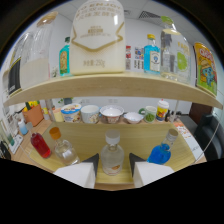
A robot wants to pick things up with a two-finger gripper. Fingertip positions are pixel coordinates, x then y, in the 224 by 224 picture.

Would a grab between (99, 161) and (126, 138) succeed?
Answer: Yes

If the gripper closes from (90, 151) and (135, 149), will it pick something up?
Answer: Yes

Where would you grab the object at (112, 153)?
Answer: [[93, 149], [131, 149]]

